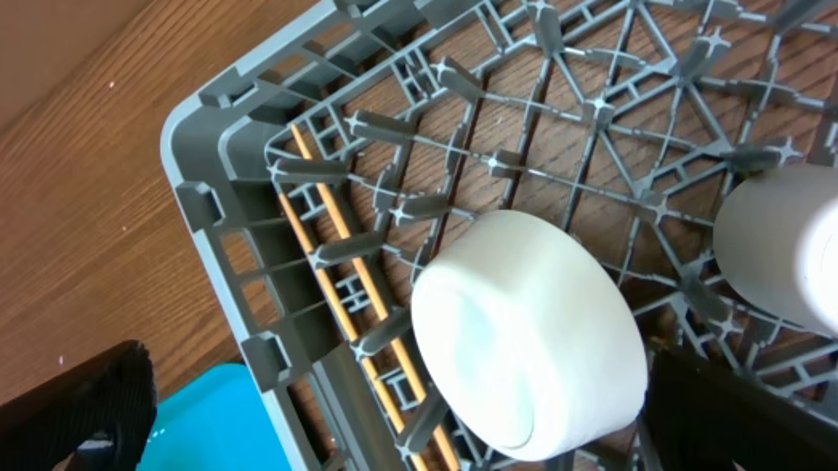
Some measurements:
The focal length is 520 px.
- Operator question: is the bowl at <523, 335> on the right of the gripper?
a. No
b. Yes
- b
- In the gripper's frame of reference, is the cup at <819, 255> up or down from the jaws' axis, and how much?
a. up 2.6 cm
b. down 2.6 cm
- b
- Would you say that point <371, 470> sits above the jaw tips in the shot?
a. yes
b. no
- b
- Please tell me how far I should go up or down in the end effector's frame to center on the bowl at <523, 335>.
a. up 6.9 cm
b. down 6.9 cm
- b
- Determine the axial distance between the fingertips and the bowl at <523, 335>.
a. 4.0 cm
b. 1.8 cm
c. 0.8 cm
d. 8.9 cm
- d
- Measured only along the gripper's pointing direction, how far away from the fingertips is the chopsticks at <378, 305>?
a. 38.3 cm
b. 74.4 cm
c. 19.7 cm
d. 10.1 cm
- c
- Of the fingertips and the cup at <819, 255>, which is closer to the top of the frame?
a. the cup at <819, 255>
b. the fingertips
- a
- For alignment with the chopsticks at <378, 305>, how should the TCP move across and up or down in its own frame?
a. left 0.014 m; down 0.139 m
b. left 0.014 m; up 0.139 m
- a
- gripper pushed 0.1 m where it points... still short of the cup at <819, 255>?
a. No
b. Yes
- a
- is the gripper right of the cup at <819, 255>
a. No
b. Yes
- a
